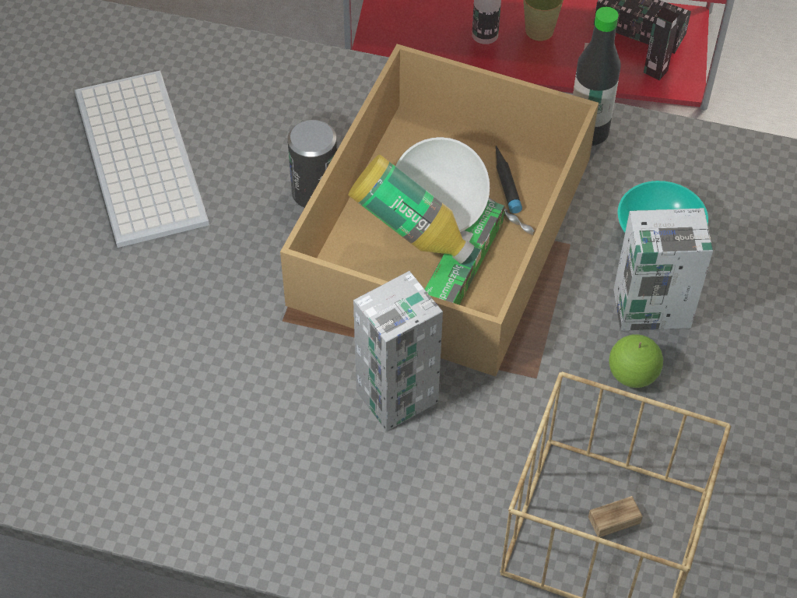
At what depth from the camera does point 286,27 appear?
138.68 inches

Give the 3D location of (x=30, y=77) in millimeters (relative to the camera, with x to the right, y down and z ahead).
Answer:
(-552, -332, 2283)

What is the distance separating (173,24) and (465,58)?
1211 millimetres

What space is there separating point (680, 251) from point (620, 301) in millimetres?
150

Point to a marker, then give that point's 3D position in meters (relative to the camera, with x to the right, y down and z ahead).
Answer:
(507, 184), at (0.154, -0.162, 2.141)

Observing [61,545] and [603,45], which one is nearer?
[61,545]

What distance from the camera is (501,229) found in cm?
211.6

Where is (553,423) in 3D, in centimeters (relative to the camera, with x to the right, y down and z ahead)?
(19.2, 15.3, 187.9)

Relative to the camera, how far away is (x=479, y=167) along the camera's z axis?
2.068 metres

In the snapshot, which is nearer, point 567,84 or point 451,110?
point 451,110

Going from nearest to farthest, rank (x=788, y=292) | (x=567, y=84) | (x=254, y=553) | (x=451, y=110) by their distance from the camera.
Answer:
(x=254, y=553), (x=788, y=292), (x=451, y=110), (x=567, y=84)

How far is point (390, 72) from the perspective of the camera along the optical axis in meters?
2.144

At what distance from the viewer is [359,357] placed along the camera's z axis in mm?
1883

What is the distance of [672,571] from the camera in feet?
5.970

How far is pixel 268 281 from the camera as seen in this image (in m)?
2.066

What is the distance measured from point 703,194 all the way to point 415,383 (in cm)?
55.8

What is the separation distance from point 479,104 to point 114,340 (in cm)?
61.9

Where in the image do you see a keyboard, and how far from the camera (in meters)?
[140,159], 2.173 meters

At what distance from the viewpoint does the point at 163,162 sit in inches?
85.26
